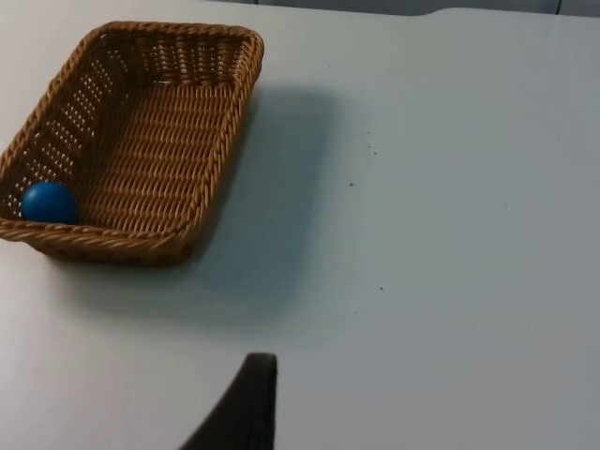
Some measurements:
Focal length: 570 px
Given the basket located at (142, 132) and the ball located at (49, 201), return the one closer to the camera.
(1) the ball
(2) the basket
1
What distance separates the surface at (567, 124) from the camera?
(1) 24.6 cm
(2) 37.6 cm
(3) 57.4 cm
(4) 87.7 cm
3
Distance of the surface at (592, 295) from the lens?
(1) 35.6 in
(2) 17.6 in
2
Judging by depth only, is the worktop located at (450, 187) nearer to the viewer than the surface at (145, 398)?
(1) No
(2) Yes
1
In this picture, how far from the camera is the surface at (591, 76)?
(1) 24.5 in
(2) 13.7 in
1
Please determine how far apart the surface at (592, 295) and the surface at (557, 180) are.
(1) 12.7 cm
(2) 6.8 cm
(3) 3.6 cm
1
